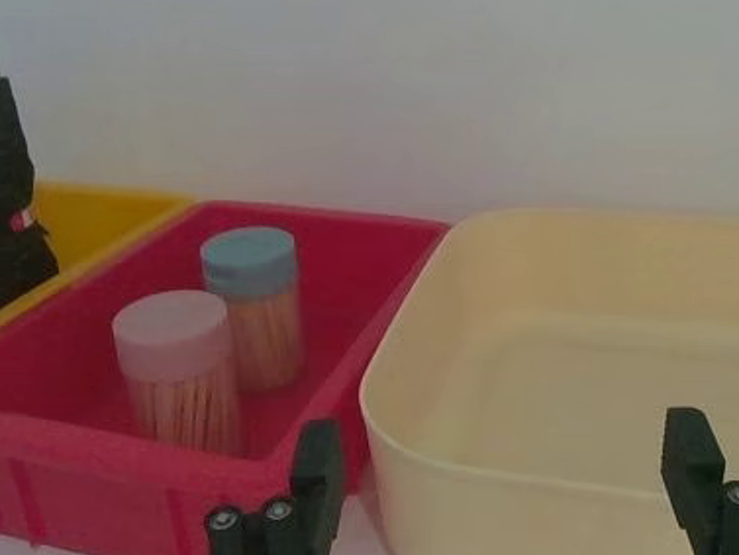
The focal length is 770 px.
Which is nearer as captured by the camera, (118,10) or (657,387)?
(657,387)

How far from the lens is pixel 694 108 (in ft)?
1.448

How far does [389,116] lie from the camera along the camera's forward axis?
1.685 feet

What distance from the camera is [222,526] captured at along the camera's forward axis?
14.7 cm

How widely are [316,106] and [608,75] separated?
0.642ft

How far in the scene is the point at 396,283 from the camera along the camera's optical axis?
0.480 m

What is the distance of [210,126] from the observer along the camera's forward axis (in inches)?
22.11

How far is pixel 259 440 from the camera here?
1.311ft

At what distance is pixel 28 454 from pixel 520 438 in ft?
0.726

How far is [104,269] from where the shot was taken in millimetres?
434

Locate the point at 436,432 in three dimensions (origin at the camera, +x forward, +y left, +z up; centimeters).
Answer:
(39.6, -3.5, -7.9)

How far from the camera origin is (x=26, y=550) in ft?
1.144

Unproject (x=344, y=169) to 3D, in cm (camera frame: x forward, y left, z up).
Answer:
(54.2, 1.7, 7.5)

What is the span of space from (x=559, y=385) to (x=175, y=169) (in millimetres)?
328

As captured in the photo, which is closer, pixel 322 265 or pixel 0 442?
pixel 0 442

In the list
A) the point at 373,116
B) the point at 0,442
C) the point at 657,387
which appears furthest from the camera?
the point at 373,116

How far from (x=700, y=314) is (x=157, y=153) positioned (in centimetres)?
39.7

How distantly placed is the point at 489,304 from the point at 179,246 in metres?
0.191

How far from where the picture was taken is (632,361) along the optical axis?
43.4 centimetres

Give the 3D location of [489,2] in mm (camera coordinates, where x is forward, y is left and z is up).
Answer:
(455, -72, 165)

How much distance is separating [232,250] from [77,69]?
253 mm

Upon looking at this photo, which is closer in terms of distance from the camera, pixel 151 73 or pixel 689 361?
pixel 689 361

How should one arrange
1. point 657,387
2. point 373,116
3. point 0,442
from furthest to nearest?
point 373,116, point 657,387, point 0,442
